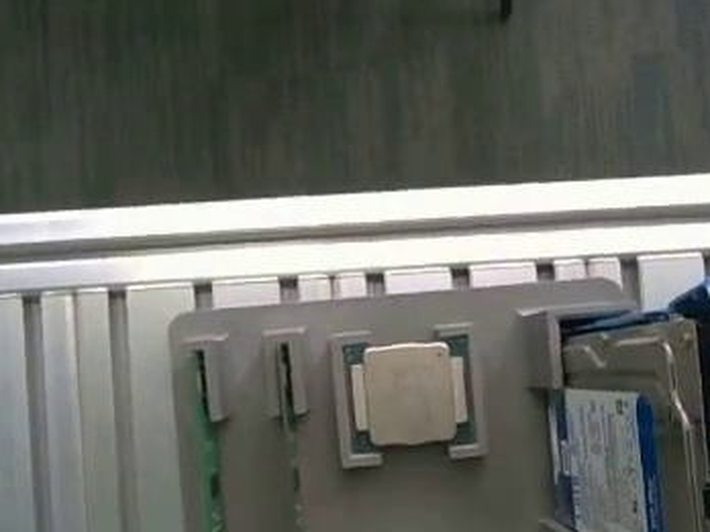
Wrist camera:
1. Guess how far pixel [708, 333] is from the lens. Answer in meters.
0.220 meters from the camera.
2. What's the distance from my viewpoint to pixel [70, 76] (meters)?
Close to 1.236 meters.
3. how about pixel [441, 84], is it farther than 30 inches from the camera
yes
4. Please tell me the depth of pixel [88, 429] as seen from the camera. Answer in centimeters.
Looks like 36.1 centimeters.
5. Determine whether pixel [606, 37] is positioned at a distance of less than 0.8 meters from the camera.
no
